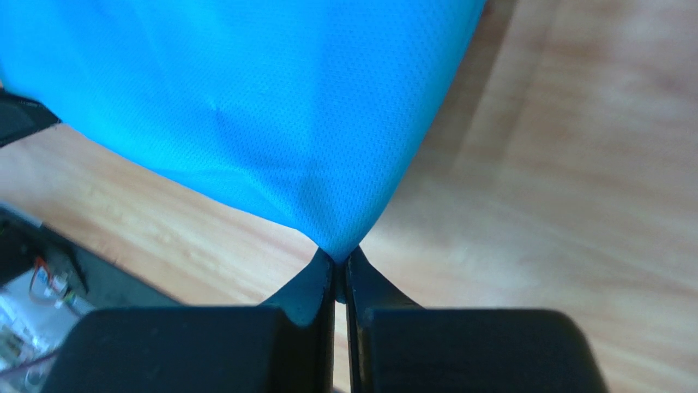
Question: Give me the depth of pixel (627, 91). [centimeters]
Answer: ~10 centimeters

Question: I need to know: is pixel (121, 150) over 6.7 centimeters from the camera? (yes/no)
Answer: yes

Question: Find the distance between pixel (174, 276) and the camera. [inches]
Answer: ~12 inches

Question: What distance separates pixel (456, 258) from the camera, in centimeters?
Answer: ~15 centimeters

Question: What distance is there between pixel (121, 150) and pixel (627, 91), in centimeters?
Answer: ~19 centimeters

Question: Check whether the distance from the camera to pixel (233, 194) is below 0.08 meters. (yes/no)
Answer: no

